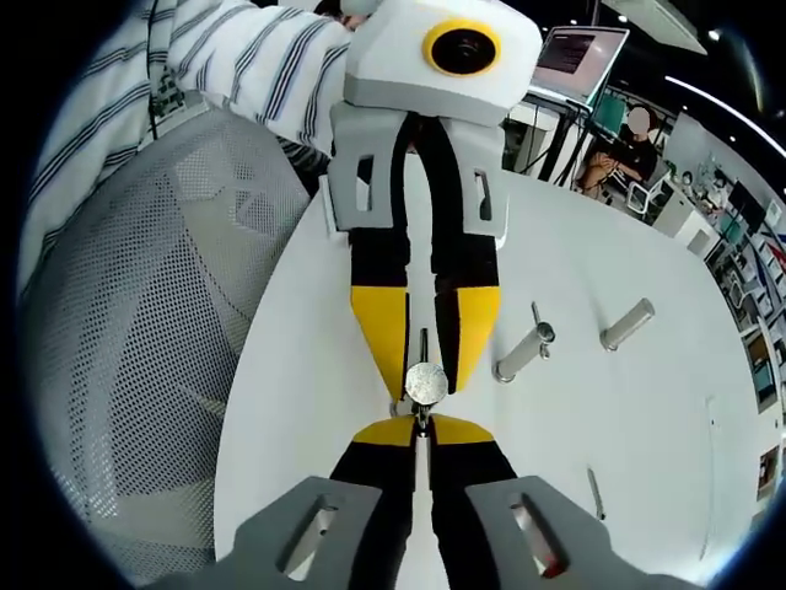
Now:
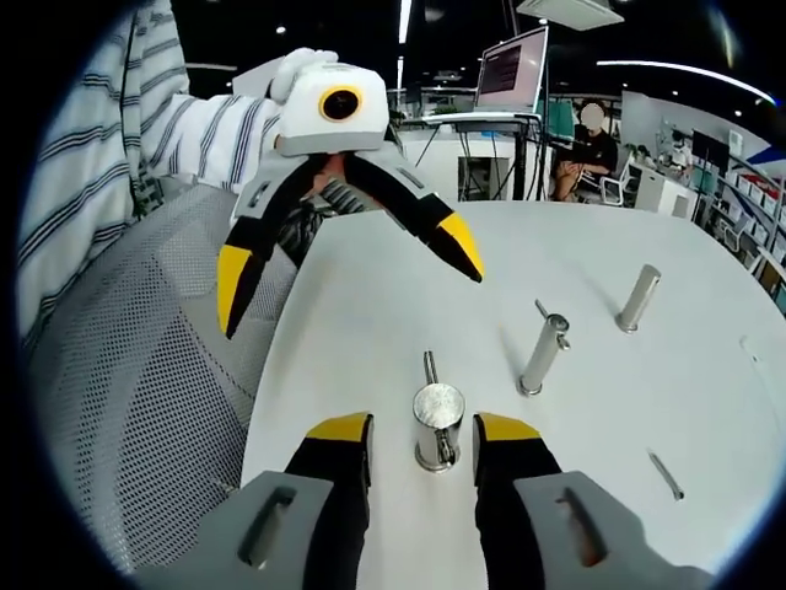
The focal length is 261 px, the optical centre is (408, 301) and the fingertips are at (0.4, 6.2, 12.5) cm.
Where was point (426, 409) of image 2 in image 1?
[414, 384]
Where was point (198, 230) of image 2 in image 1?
[217, 146]
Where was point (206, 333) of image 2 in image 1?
[209, 252]
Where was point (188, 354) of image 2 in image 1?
[189, 278]
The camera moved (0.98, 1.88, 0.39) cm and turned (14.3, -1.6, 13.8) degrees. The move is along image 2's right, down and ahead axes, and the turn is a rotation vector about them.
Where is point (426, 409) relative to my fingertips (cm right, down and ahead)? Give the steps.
In image 1: (414, 384)
Lens distortion: small
With the camera's turn undone = (414, 384) rotated by (-14.3, 1.6, -13.8) degrees = (453, 458)
Parallax in y = 458 - 409 = 49 px
Pixels from centre = 458 - 301 = 157 px
Depth = (focal length × move down - pixels from centre × move ahead) / parallax = (261 × 1.88 - 157 × 0.39) / 49 = (490.68 - 61.23) / 49 = 429.45 / 49 = 8.8 cm
Right of the camera ≈ 0.6 cm
Down from the camera ≈ 3.9 cm
From the fingertips = (right, down, depth) - fingertips = (0.6, 3.9, 8.8) - (0.4, 6.2, 12.5) = (0.2, -2.3, -3.7) cm
Between the fingers? no
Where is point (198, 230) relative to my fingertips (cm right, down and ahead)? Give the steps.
In image 1: (217, 146)
Lens distortion: too large to triangulate
Depth by eye ≈ 18.8 cm
Right of the camera ≈ -20.8 cm
Down from the camera ≈ -7.0 cm
From the fingertips = (right, down, depth) - fingertips = (-20.8, -7.0, 18.8) - (0.4, 6.2, 12.5) = (-21.2, -13.2, 6.3) cm
Between the fingers? no
